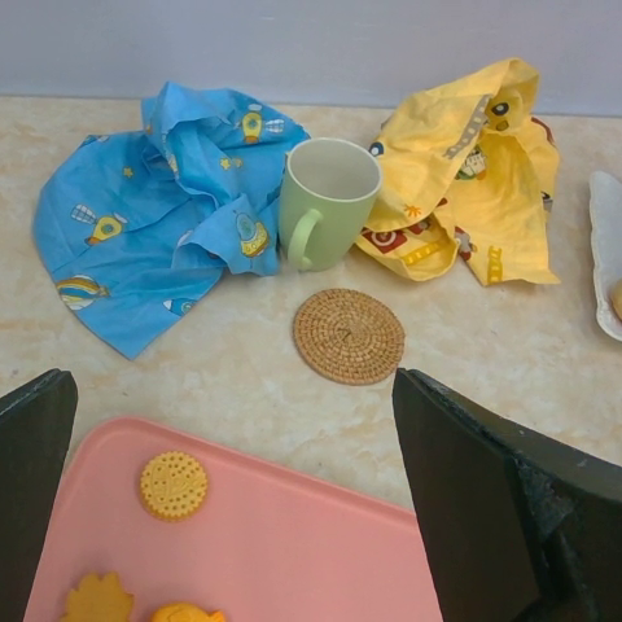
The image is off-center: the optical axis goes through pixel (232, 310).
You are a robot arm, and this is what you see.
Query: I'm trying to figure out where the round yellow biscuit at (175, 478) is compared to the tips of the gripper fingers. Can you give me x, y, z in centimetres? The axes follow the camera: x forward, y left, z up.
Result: (24.3, 3.9, -9.8)
